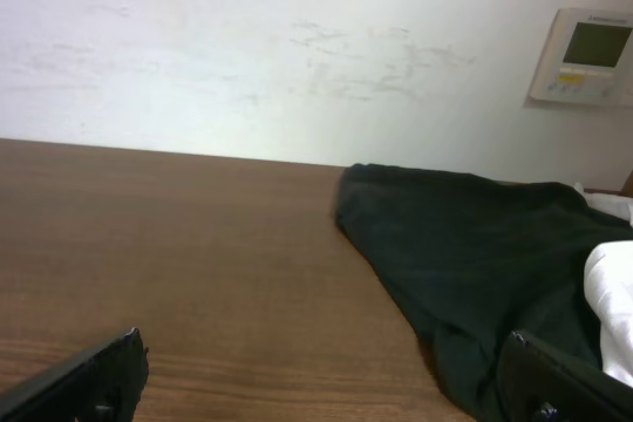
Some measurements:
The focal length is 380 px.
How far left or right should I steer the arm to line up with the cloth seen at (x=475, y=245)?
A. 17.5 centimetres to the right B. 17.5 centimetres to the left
A. 17.5 centimetres to the right

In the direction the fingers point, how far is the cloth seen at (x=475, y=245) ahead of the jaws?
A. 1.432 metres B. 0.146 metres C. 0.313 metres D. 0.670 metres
C. 0.313 metres

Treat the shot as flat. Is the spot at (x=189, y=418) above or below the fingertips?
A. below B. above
A. below

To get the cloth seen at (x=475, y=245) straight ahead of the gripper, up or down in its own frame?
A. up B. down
B. down

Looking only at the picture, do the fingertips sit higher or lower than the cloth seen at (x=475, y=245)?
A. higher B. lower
B. lower

